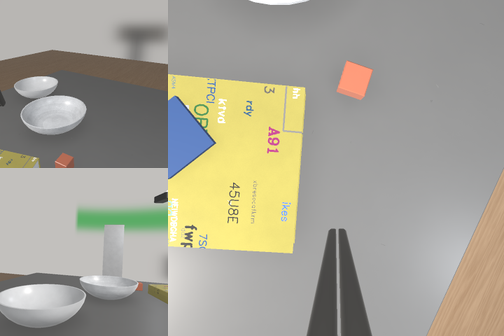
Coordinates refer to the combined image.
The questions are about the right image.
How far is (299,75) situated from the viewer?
334mm

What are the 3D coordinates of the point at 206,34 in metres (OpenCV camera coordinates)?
(-0.136, -0.139, 0.324)

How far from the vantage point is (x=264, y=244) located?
1.023 feet

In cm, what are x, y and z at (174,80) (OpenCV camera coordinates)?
(-15.3, -8.3, 29.4)

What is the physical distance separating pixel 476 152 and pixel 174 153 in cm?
31.8

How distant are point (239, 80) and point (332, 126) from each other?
11.0 centimetres

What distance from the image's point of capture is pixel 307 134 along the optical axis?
33.9 centimetres

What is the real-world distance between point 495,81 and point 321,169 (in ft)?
0.72

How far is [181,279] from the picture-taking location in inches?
13.45

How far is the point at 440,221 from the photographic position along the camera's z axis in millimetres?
358

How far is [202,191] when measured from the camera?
0.996 feet

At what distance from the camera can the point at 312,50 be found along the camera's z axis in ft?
1.09

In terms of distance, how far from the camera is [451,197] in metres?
0.36
